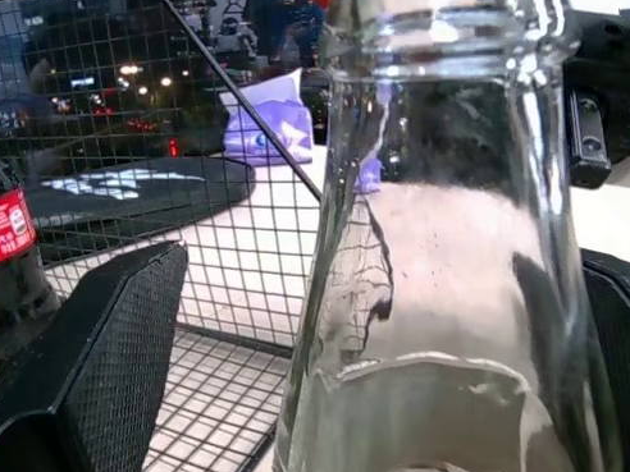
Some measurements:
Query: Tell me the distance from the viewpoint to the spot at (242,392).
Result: 24.5 cm
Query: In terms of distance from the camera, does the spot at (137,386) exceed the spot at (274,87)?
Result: no
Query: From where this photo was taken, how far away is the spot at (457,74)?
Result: 6.9 cm
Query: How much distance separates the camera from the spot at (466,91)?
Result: 7.0 cm
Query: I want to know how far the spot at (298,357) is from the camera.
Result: 8.6 cm
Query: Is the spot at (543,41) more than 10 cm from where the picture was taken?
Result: no
